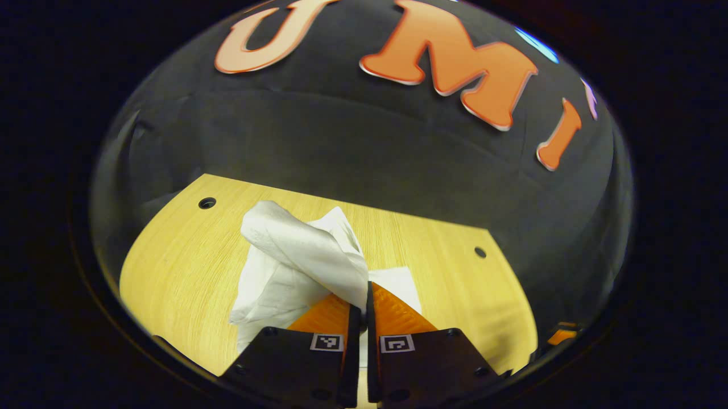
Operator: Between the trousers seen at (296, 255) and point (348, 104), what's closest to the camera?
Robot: the trousers seen at (296, 255)
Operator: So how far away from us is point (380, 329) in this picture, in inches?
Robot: 3.1 inches
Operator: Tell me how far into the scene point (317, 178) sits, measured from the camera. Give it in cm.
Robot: 46.9 centimeters
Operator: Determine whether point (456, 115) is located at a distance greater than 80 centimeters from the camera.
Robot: no
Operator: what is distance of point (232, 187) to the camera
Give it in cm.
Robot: 46.6 centimeters
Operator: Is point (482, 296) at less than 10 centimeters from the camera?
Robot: no
